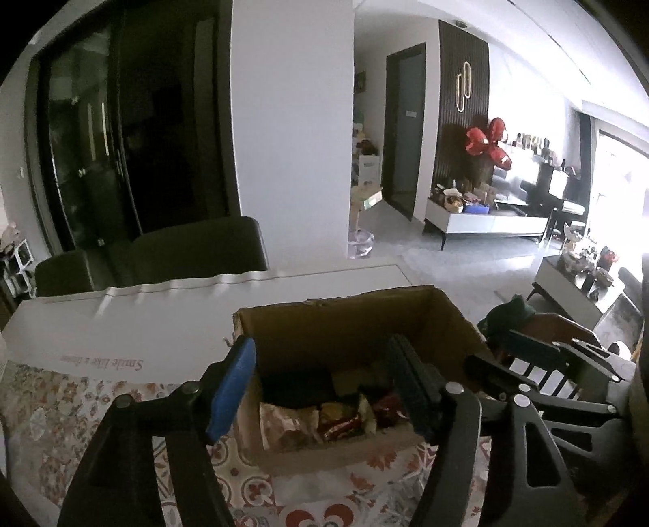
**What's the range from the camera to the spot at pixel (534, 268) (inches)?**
78 inches

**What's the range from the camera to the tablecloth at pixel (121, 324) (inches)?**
16 inches

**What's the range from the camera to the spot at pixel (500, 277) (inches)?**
72 inches

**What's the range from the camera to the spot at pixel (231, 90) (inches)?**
34 inches

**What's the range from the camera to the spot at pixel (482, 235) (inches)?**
85 inches

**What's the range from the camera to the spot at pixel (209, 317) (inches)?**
18 inches

